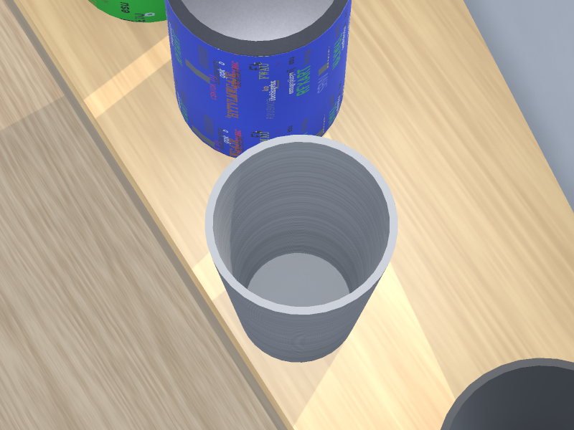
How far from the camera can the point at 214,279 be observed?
748 millimetres

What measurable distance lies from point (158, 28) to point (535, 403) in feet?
0.801

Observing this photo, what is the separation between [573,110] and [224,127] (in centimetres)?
14.4

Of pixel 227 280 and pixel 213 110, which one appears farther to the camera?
pixel 213 110

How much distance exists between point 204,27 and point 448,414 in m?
0.171

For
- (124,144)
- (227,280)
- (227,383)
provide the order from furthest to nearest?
1. (227,383)
2. (124,144)
3. (227,280)

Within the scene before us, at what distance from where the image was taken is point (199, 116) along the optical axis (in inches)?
29.28

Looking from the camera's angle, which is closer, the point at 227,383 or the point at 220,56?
the point at 220,56

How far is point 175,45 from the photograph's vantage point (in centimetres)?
70.6

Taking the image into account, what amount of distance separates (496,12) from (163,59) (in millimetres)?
148

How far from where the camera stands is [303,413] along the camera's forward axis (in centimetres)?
72.7

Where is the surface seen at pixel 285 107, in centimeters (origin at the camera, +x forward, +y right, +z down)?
(71.6, 0.0, -4.3)

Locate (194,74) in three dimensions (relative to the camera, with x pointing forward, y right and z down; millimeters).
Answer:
(708, -37, -56)

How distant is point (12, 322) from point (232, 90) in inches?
42.28

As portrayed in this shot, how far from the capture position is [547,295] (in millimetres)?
747

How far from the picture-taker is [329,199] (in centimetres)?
70.1

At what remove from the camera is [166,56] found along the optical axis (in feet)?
2.579

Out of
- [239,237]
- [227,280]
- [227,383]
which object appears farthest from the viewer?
[227,383]

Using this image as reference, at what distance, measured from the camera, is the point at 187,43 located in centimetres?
68.6

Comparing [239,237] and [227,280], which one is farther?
[239,237]

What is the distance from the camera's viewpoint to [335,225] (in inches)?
28.21

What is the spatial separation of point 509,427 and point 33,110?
46.68 inches

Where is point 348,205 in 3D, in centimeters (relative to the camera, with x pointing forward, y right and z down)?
(69.6, 2.4, -0.4)
